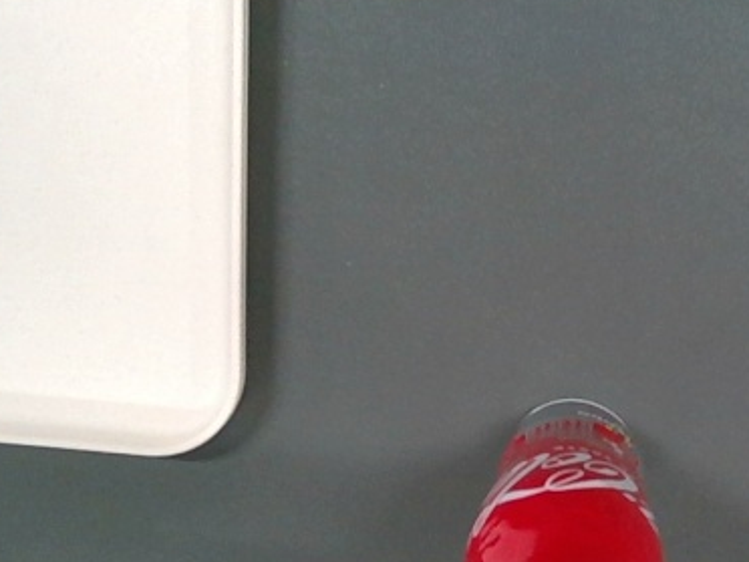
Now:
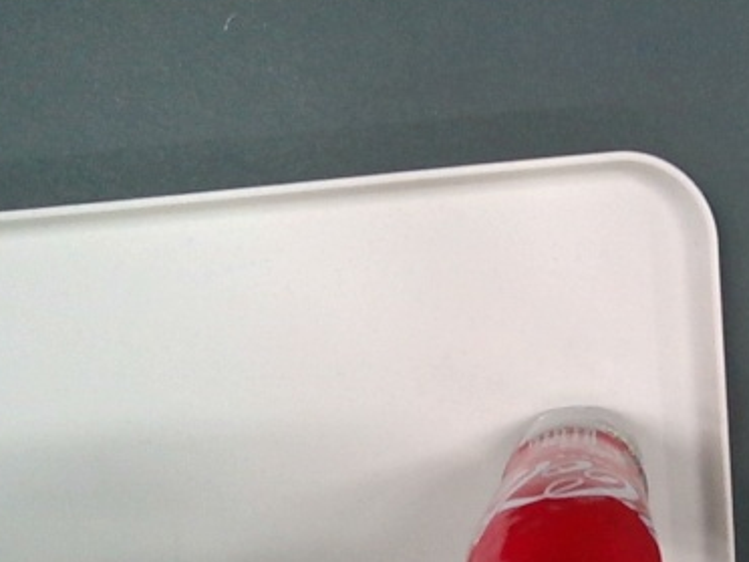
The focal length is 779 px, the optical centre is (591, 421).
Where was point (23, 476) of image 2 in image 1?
out of view
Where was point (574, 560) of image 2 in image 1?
moved
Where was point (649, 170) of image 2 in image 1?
out of view
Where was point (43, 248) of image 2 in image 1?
out of view
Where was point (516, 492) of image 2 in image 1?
moved
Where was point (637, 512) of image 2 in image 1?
moved
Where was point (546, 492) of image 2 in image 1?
moved
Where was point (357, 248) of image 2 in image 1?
out of view
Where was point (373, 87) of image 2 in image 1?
out of view
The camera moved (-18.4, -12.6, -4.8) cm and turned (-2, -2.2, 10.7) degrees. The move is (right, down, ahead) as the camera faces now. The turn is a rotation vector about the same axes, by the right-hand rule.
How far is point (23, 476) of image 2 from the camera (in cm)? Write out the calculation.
Same point in image 1: out of view, so can't triangulate
Depth by eye ≈ 30.9 cm
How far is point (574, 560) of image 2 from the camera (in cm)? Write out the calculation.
Same point in image 1: it moved, so can't triangulate
Depth by eye ≈ 17.5 cm
